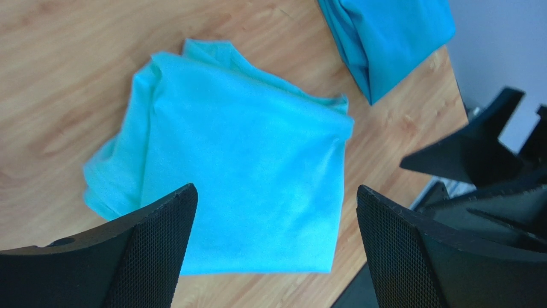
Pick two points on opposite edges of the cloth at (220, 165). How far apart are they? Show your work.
Actual size ≈ 24.3 cm
Edge pixels: (124, 120), (339, 221)
Size in pixels = √((339 - 124)² + (221 - 120)²) = 238 px
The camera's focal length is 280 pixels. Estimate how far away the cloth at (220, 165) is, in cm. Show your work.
Depth = focal length × actual size / size in pixels = 280 × 24.3 / 238 = 28.6 cm
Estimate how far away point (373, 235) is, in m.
0.122
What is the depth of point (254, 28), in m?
0.294
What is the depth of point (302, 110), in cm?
29.2
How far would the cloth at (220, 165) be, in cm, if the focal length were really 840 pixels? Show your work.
Depth = focal length × actual size / size in pixels = 840 × 24.3 / 238 = 85.8 cm
